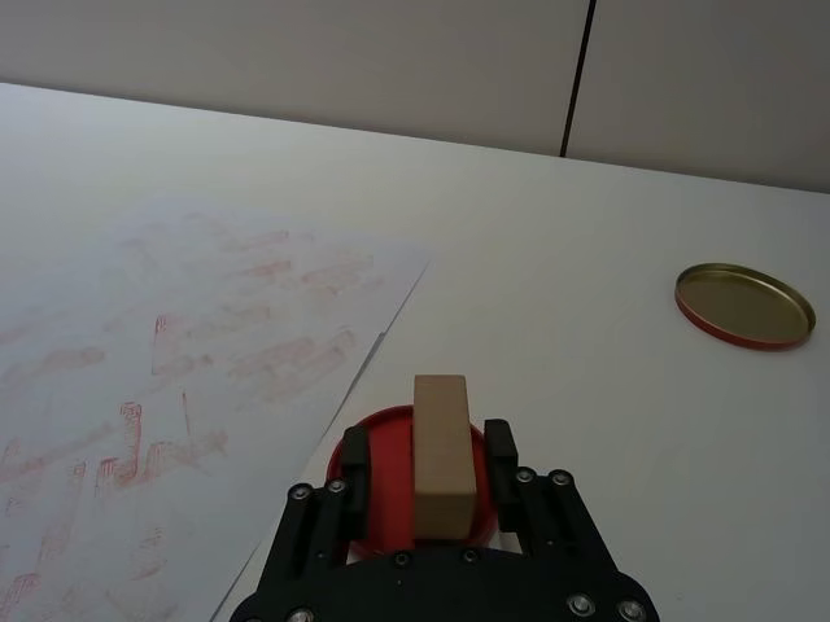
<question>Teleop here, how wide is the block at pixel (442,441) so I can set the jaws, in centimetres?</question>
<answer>About 1.8 cm, judging by the image.</answer>
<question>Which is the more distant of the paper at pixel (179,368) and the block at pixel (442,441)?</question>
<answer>The farther one is the paper.</answer>
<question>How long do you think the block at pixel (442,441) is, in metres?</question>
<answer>That's around 0.052 m.</answer>
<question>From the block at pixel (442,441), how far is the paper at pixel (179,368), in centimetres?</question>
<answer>Estimated: 14.7 cm.</answer>
